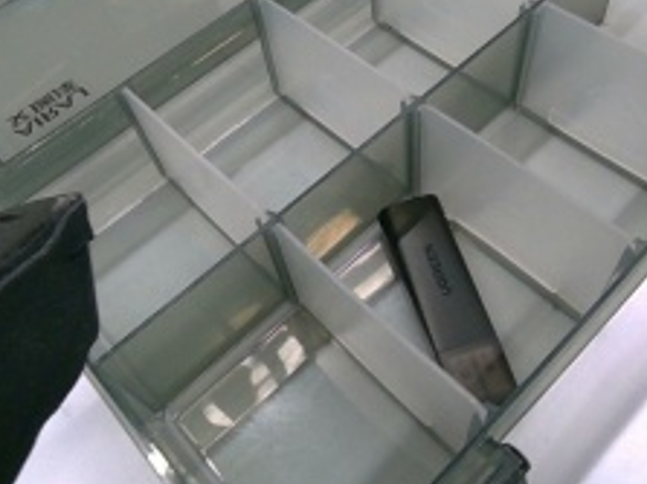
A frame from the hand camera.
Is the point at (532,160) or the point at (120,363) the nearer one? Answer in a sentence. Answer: That would be the point at (120,363).
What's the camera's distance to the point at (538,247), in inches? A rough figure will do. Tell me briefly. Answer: About 6 in.
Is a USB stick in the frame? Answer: yep
